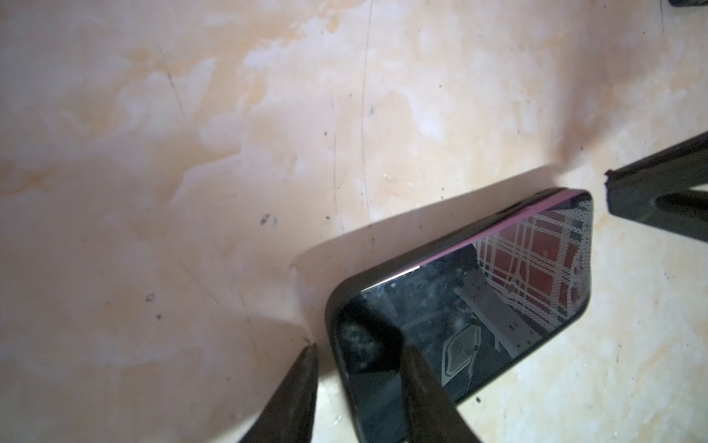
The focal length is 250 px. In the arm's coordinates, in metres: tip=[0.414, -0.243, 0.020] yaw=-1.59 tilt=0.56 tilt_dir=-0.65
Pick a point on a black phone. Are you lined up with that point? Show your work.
Black phone: at (475, 297)
Where the gripper would land: (356, 362)
Offset right in the image ~ 0.056 m
Offset up in the image ~ 0.017 m
Image right, in the arm's axes = (cos(yaw), sin(yaw)) = (cos(-1.59), sin(-1.59)) = (-0.019, -1.000)
Image up, in the arm's axes = (-sin(yaw), cos(yaw)) = (1.000, -0.019)
Move = offset right * image right + offset up * image up = 0.056 * (-0.019, -1.000) + 0.017 * (1.000, -0.019) = (0.016, -0.056) m
Goal = tip + move = (0.414, -0.243) + (0.016, -0.056) = (0.430, -0.299) m
Length of the move = sqrt(0.016**2 + (-0.056)**2) = 0.058 m
Lined up (within 0.02 m)? 0.058 >= 0.02, so no
